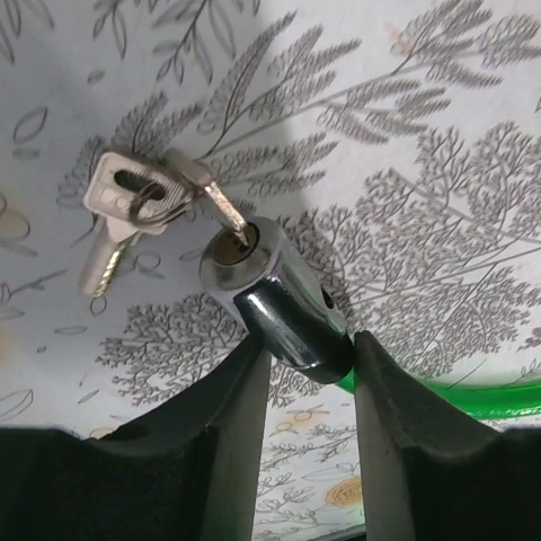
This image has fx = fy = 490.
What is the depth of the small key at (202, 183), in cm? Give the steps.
True size ≈ 2.3 cm
Opposite edges: (171, 150), (245, 230)
Size in the image = √((245 − 171)² + (230 − 150)²) = 109 px
Distance = focal length × true size / size in the image = 490 × 2.3 / 109 = 10.3 cm
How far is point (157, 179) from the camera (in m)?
0.097
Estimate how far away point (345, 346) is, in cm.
13.5
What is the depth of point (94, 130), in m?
0.094
